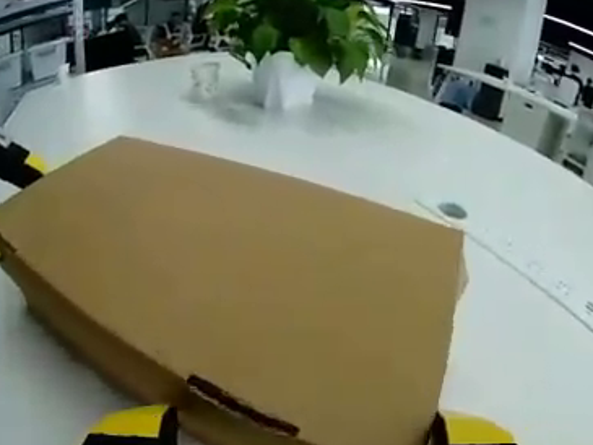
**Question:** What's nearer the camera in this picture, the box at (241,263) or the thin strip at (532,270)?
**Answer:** The box.

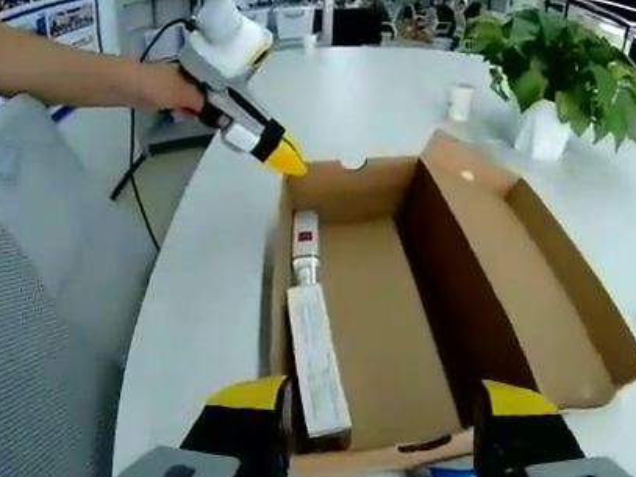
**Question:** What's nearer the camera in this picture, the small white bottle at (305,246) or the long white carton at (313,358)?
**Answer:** The long white carton.

